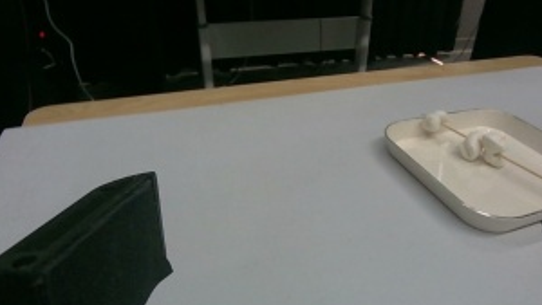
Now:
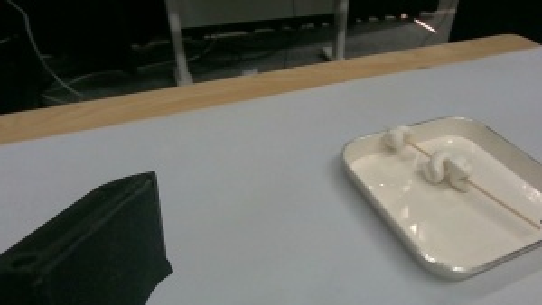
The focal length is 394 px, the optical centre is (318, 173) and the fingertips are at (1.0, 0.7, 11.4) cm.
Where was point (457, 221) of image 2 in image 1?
[495, 189]
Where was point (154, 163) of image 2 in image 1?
[202, 143]
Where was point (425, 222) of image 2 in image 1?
[465, 190]
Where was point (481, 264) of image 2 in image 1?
[523, 214]
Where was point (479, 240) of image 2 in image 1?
[517, 204]
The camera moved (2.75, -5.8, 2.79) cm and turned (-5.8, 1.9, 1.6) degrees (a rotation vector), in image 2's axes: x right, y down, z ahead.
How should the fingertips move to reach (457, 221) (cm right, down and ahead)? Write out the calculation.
Same point in image 1: (495, 189)
Lens distortion: small
Corrected for the turn = (495, 189) rotated by (5.8, -1.9, -1.6) degrees = (480, 144)
Parallax in y = 144 - 221 = -77 px
Pixels from centre = 144 - 173 = -29 px
Depth = (focal length * move down - pixels from centre * move ahead) / parallax = (394 * (-5.8) - (-29) * 2.79) / (-77) = (-2285.2 - (-80.91)) / (-77) = -2204.29 / (-77) = 28.6 cm
Right of the camera = (x - centre x) * depth / focal length = (457 - 318) * 28.6 / 394 = 10.1 cm
Down from the camera = (y - centre y) * depth / focal length = (221 - 173) * 28.6 / 394 = 3.5 cm
Offset = (right, down, depth) - fingertips = (10.1, 3.5, 28.6) - (1.0, 0.7, 11.4) = (9.1, 2.8, 17.2) cm
Between the fingers? no
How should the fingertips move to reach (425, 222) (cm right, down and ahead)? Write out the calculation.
Same point in image 1: (465, 190)
Lens distortion: small
Corrected for the turn = (465, 190) rotated by (5.8, -1.9, -1.6) degrees = (450, 146)
Parallax in y = 146 - 222 = -76 px
Pixels from centre = 146 - 173 = -27 px
Depth = (focal length * move down - pixels from centre * move ahead) / parallax = (394 * (-5.8) - (-27) * 2.79) / (-76) = (-2285.2 - (-75.33)) / (-76) = -2209.87 / (-76) = 29.1 cm
Right of the camera = (x - centre x) * depth / focal length = (425 - 318) * 29.1 / 394 = 7.9 cm
Down from the camera = (y - centre y) * depth / focal length = (222 - 173) * 29.1 / 394 = 3.6 cm
Offset = (right, down, depth) - fingertips = (7.9, 3.6, 29.1) - (1.0, 0.7, 11.4) = (6.9, 2.9, 17.7) cm
Between the fingers? no
